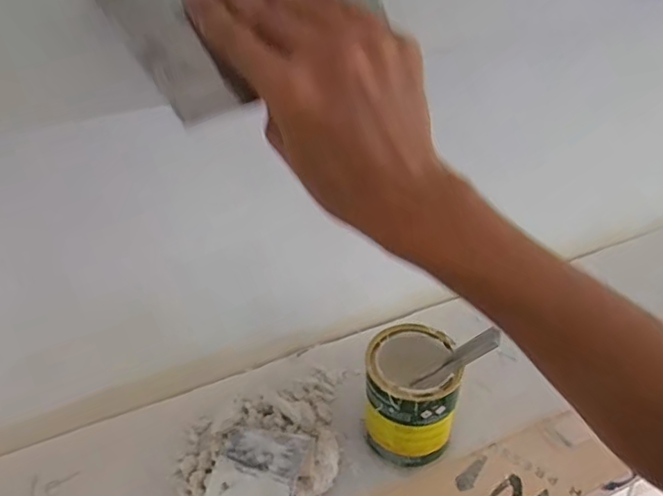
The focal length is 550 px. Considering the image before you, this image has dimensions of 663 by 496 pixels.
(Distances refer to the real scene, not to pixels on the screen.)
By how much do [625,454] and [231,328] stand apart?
1.797 feet

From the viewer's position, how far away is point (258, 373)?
29.25 inches

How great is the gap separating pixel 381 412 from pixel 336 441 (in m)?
0.094

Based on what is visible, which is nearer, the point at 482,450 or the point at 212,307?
the point at 482,450

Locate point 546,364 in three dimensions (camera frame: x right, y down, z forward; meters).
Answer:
(0.117, 0.064, 0.301)

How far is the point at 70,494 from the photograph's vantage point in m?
0.626

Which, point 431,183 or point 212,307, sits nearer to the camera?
point 431,183

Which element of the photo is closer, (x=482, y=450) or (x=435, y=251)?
(x=435, y=251)

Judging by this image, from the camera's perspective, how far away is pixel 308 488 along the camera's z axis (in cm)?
58.8

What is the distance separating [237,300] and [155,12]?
51.7cm

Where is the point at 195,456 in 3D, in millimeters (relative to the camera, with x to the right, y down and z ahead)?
(-159, 243, 642)

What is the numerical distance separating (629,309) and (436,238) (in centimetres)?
11.4

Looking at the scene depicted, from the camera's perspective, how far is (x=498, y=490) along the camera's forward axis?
2.025ft

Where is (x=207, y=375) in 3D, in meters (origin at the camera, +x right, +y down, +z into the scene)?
(-0.175, 0.179, 0.774)

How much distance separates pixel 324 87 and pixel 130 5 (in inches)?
4.54

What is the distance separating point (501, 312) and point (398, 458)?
41.0 cm

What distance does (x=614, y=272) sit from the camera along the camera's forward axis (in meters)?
0.888

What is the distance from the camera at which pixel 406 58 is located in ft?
0.807

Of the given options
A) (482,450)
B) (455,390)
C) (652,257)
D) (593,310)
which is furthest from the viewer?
(652,257)

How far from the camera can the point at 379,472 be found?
0.635 m

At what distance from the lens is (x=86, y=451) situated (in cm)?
67.4

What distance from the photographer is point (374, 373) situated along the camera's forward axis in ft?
1.922

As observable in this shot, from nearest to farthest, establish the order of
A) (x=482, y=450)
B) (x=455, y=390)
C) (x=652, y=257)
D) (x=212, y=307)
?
(x=455, y=390)
(x=482, y=450)
(x=212, y=307)
(x=652, y=257)
